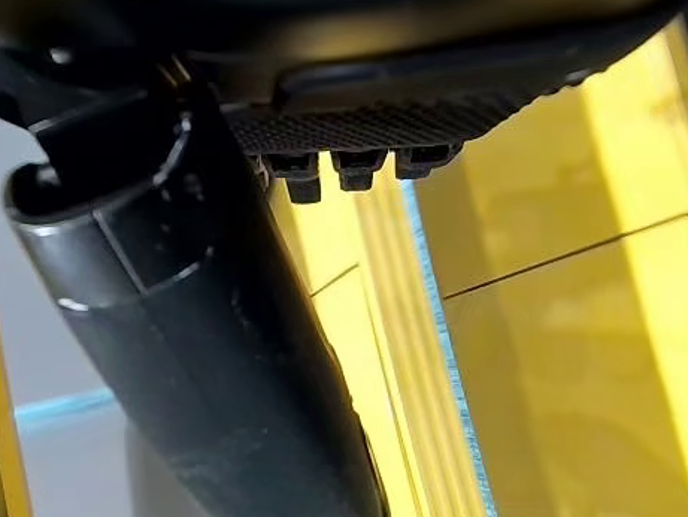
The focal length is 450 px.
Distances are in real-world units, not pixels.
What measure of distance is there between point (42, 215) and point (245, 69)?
0.032 meters

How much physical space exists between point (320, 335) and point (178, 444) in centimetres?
3.2

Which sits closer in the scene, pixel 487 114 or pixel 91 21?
pixel 91 21

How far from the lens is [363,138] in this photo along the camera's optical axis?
82 millimetres

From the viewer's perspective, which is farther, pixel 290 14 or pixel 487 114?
pixel 487 114

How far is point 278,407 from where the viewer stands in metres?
0.073

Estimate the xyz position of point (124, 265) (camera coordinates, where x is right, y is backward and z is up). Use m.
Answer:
(-0.029, -0.058, -0.001)

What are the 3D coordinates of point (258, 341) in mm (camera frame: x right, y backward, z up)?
(-13, -68, -13)

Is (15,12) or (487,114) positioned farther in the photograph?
(487,114)

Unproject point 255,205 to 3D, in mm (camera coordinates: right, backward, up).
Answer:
(-13, -65, 8)

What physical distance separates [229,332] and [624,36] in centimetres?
6.3

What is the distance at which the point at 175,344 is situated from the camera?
0.210 ft

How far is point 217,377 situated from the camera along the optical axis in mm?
68

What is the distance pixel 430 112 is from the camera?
7.1 centimetres

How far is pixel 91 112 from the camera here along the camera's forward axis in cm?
5.6

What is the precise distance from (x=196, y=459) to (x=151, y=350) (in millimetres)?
25

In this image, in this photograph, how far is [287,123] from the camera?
0.073 meters

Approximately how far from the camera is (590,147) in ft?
1.935

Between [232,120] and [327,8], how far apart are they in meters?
0.024

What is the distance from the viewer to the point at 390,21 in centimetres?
5.4

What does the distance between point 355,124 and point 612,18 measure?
3.4cm
